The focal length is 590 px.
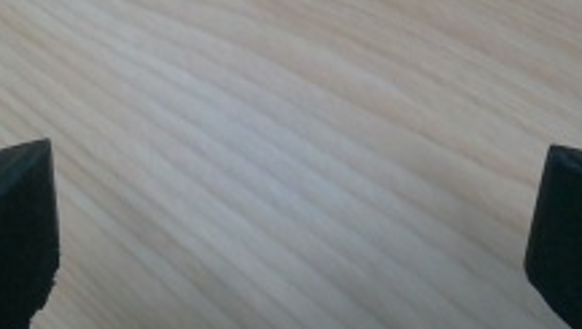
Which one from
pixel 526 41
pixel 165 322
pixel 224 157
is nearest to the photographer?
pixel 165 322

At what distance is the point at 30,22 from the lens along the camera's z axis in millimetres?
169

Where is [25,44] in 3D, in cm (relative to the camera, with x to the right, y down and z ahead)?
(-7.8, -3.5, 16.5)

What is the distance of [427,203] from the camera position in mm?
143

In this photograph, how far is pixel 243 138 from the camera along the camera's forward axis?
0.15 m

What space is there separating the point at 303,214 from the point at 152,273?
0.04 m

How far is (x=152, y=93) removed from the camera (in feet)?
0.52

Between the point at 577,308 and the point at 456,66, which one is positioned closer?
the point at 577,308

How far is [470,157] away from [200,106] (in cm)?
7.0

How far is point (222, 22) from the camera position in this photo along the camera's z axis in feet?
0.56

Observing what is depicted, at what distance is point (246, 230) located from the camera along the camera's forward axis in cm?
13.7

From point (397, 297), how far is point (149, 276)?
0.06 m

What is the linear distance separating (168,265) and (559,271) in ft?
0.26

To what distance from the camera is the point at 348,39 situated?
0.17 m

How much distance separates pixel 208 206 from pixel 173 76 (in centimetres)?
4.2

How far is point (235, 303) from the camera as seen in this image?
0.13 metres

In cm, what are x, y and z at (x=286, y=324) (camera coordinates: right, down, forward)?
(-0.1, 3.4, 12.6)

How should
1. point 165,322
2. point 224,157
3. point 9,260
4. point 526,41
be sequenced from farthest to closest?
1. point 526,41
2. point 224,157
3. point 165,322
4. point 9,260

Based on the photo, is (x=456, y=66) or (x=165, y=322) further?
(x=456, y=66)

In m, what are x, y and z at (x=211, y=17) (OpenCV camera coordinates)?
(-0.024, -0.044, 0.173)

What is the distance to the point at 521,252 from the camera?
0.452 ft

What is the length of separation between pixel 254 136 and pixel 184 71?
1.16 inches

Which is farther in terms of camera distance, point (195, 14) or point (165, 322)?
point (195, 14)
